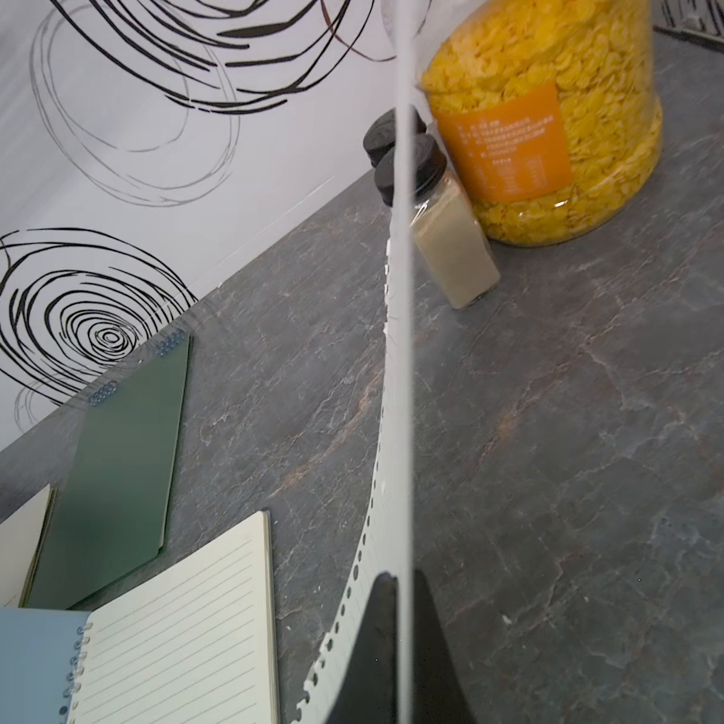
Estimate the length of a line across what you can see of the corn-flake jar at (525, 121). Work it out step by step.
Real size ≈ 13.3 cm
Opposite edges: (440, 131), (660, 106)
Size in the image = √((660 − 440)² + (131 − 106)²) = 221 px
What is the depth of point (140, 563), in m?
0.34
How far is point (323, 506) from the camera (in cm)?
27.8
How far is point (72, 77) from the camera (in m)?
0.41
